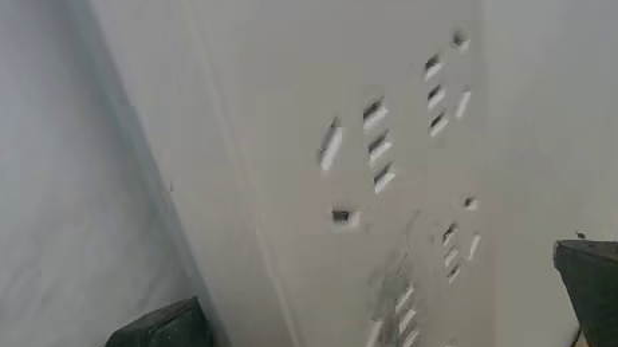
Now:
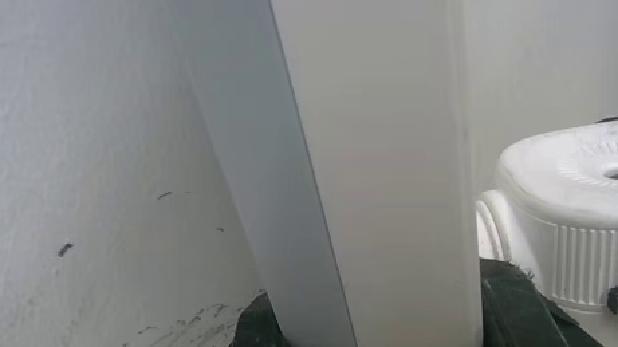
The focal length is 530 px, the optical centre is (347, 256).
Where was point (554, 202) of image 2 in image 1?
moved
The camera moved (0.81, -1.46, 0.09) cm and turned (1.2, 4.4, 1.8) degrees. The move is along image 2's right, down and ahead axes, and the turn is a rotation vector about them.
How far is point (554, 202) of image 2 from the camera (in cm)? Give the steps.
Same point in image 1: it moved, so can't triangulate
Estimated depth ≈ 10.5 cm
